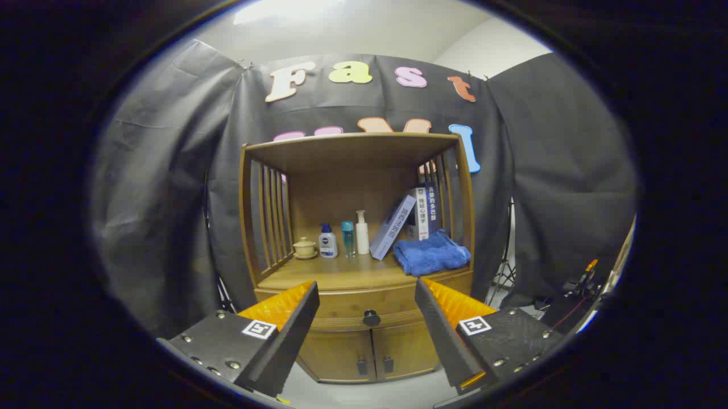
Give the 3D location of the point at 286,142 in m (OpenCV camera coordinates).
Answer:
(-0.181, -0.180, 0.363)

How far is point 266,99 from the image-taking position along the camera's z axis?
646 mm

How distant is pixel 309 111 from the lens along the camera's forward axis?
683 mm

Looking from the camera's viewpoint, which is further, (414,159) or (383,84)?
(383,84)

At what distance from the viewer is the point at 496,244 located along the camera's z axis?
88.1cm

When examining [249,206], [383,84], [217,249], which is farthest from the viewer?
[383,84]

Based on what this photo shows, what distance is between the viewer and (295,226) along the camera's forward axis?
27.76 inches

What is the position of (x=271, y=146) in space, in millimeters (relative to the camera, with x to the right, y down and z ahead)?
(-225, -175, 367)

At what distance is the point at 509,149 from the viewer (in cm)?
85.3

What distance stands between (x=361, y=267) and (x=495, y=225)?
0.826 m

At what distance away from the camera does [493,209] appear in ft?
2.823

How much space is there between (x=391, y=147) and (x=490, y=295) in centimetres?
140.3

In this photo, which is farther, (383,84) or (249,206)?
(383,84)

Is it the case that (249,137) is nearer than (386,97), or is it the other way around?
(249,137)

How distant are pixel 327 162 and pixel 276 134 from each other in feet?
1.140

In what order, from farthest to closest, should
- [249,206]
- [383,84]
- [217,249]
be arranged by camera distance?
[383,84] > [217,249] > [249,206]

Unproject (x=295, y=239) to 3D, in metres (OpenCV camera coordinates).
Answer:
(-0.290, 0.126, 0.705)

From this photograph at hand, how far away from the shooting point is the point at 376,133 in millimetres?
387

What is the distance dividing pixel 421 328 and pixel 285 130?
3.087 ft

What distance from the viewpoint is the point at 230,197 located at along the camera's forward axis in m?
0.616

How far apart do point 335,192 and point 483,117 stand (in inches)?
40.69

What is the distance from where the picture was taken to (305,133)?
27.15 inches

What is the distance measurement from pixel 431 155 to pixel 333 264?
1.712 ft
